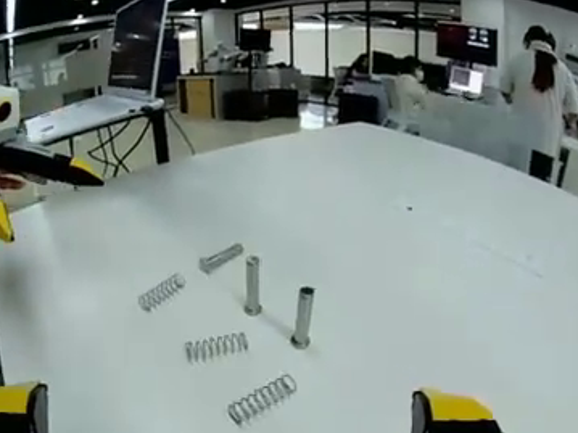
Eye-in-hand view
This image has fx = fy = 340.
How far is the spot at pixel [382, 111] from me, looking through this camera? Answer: 14.1 ft
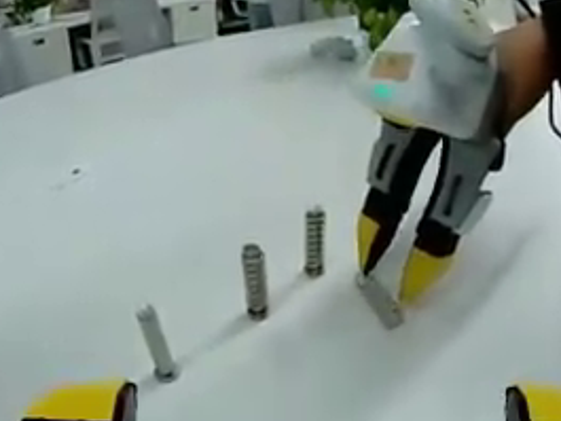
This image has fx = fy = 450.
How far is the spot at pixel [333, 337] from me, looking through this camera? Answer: 1.0 ft
